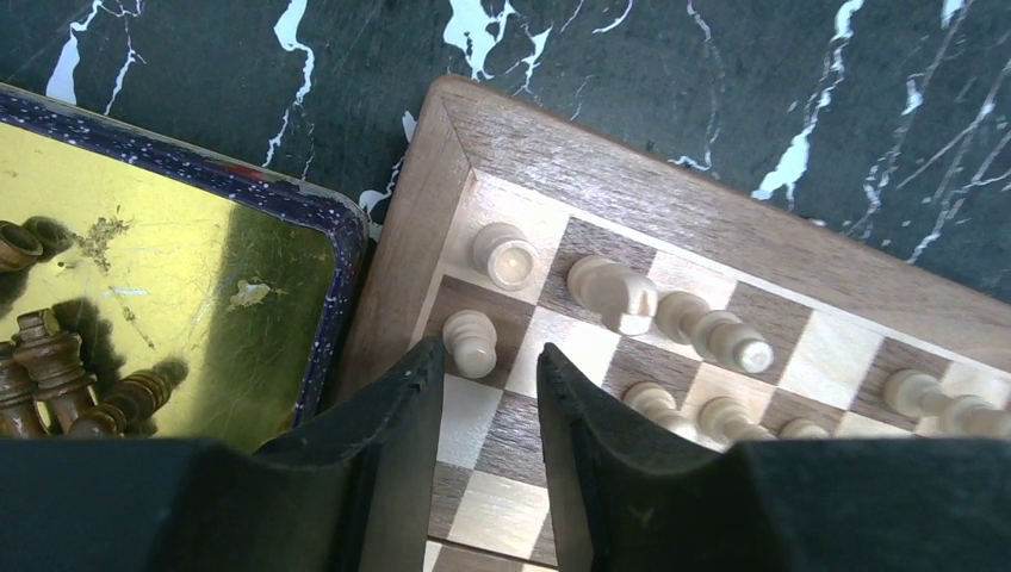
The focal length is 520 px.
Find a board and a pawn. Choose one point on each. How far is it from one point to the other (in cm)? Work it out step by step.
Board: at (857, 318), depth ≈ 17.6 cm
Pawn: at (469, 334), depth ≈ 15.1 cm
Gap in the image plane ≈ 13.3 cm
Depth gap = 17.6 - 15.1 = 2.5 cm
Straight-line distance = √(gap in the image plane² + depth gap²) = √(13.3² + 2.5²) = 13.5 cm
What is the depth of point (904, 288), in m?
0.176
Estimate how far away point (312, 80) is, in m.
0.164
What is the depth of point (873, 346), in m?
0.179
